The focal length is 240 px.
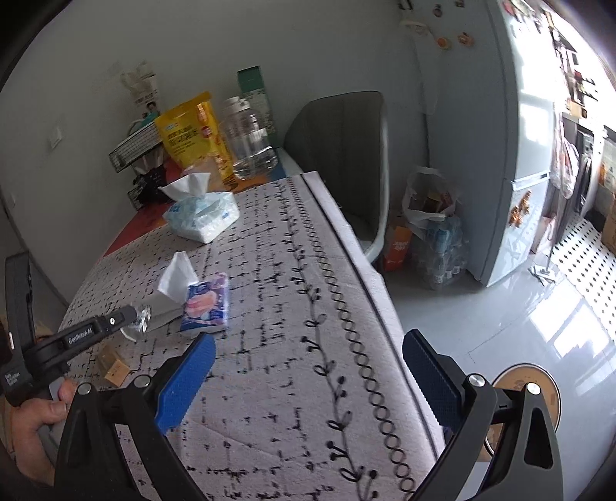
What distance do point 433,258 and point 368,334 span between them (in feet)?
3.147

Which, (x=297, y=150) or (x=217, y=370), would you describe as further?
(x=297, y=150)

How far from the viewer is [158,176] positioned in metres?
0.703

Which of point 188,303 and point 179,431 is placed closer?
point 179,431

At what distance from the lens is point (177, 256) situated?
0.221m

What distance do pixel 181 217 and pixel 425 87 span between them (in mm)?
1144

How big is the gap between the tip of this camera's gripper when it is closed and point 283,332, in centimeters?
8.9

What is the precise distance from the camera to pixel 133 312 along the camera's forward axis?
0.681 feet

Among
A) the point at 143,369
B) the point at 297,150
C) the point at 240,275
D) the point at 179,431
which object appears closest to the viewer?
the point at 179,431

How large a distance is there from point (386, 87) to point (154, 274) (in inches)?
44.17

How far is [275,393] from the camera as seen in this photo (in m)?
0.167

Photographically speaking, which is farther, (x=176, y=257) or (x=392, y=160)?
(x=392, y=160)

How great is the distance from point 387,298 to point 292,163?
0.515m

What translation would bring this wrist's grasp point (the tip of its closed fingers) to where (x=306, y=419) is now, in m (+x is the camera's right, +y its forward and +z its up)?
(-0.002, 0.017, -0.076)

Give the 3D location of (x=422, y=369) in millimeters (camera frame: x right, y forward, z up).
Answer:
(48, 85, -44)

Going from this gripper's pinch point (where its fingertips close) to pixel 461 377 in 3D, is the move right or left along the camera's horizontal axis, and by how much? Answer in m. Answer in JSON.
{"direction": "right", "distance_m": 0.055}

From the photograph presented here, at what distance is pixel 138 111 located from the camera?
610 millimetres

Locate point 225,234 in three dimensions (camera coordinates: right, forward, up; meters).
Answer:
(-0.141, 0.382, 0.051)

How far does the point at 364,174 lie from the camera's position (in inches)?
27.68

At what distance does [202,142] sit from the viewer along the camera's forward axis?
58.1 centimetres

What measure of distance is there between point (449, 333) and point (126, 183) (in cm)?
161.6

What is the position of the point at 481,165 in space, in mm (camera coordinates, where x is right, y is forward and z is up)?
(710, 712, 405)

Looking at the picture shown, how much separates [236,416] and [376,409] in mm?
108

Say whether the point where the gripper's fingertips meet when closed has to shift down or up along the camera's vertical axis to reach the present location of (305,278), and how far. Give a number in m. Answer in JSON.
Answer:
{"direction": "up", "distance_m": 0.022}

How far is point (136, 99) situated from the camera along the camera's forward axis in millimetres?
561

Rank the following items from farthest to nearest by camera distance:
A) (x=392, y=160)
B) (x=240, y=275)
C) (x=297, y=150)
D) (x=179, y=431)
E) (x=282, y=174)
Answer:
1. (x=392, y=160)
2. (x=297, y=150)
3. (x=282, y=174)
4. (x=240, y=275)
5. (x=179, y=431)

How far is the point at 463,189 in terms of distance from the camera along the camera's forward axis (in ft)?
2.890
